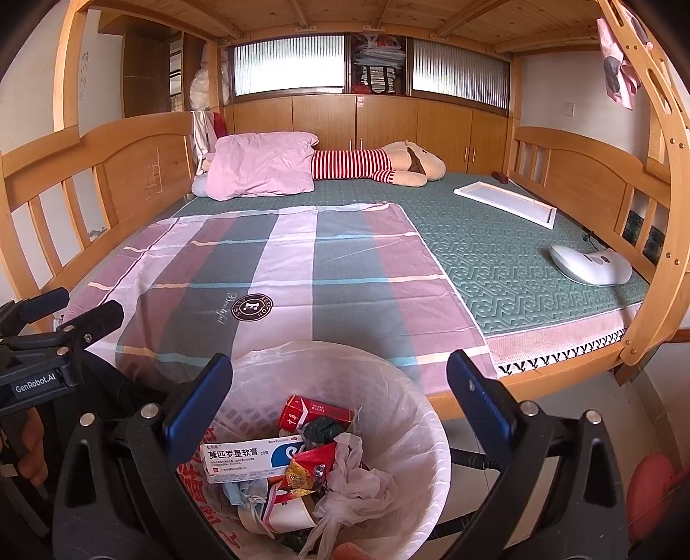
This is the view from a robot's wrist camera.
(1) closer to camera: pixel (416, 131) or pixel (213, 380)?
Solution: Pixel (213, 380).
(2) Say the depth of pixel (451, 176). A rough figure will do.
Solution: Roughly 139 centimeters.
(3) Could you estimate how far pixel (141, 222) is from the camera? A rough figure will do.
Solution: Roughly 79 centimeters.
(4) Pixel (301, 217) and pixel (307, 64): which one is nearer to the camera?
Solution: Pixel (301, 217).
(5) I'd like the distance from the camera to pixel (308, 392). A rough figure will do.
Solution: Roughly 32 centimeters.
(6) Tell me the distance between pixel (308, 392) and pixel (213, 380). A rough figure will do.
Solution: Roughly 26 centimeters.
